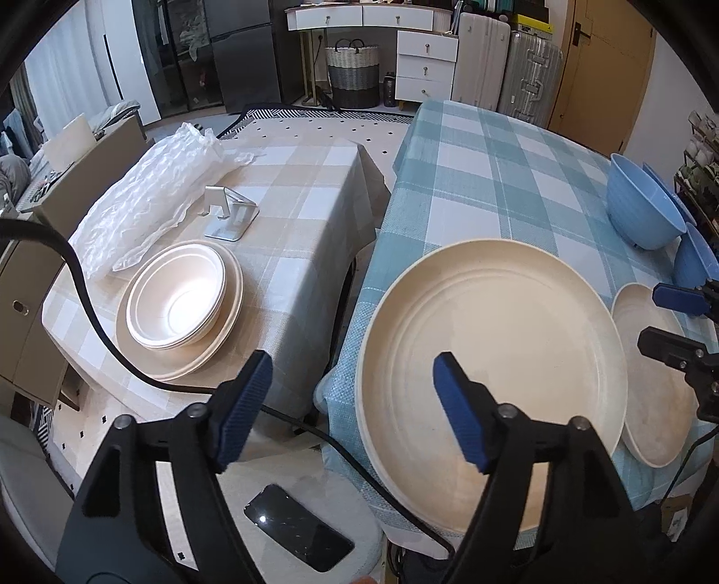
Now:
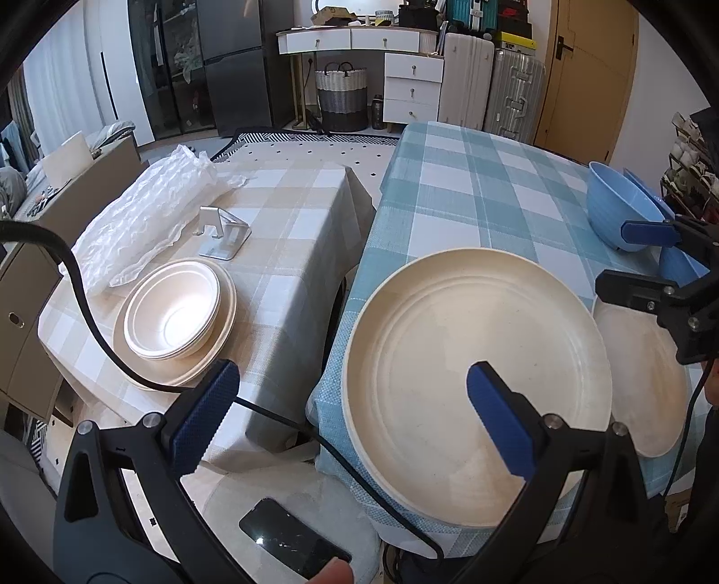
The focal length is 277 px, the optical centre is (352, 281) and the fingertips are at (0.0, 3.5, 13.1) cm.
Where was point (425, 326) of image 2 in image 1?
[444, 321]
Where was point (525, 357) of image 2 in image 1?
[542, 353]
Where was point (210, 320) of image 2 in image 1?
[216, 306]
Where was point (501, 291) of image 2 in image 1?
[522, 286]
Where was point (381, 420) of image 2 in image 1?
[393, 408]
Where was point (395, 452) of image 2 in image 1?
[404, 446]
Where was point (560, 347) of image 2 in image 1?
[578, 345]
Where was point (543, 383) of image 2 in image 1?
[559, 381]
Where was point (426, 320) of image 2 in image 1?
[447, 313]
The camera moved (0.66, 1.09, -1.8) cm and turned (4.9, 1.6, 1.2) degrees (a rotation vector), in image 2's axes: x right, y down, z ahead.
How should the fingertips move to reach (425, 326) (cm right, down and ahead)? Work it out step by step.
Same point in image 1: (444, 321)
Lens distortion: small
With the camera's turn undone = (444, 321) rotated by (-4.9, -1.6, -1.2) degrees = (438, 343)
Shift in y = 343 - 326 = 17 px
Pixels from centre = 343 - 281 = 62 px
Depth = (focal length * move down - pixels from centre * move ahead) / shift = (277 * 1.09 - 62 * (-1.8)) / 17 = (301.93 - (-111.6)) / 17 = 413.53 / 17 = 24.3 cm
Right of the camera: about 6.6 cm
Down from the camera: about 4.1 cm
From the fingertips = (right, down, depth) - fingertips = (6.6, 4.1, 24.3) - (0.0, 3.5, 13.1) = (6.6, 0.6, 11.2) cm
Would the fingertips close on that exact spot? no
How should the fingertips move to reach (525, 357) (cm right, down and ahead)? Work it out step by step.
Same point in image 1: (542, 353)
Lens distortion: too large to triangulate
Estimated depth: about 21.6 cm
Right of the camera: about 16.2 cm
Down from the camera: about 7.1 cm
From the fingertips = (right, down, depth) - fingertips = (16.2, 7.1, 21.6) - (0.0, 3.5, 13.1) = (16.2, 3.6, 8.5) cm
Would the fingertips close on that exact spot? no
